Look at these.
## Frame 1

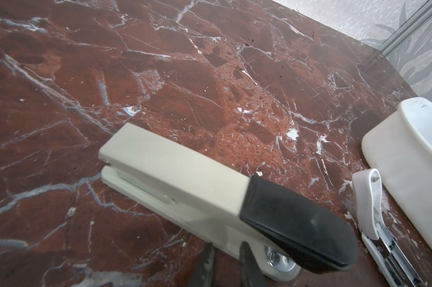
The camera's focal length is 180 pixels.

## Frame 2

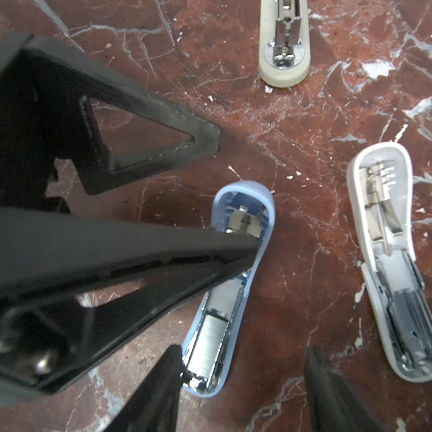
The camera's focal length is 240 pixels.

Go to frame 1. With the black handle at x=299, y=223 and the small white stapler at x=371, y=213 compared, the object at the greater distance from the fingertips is the small white stapler.
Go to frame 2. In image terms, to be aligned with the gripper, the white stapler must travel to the left.
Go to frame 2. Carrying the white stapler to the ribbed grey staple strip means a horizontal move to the left in the frame.
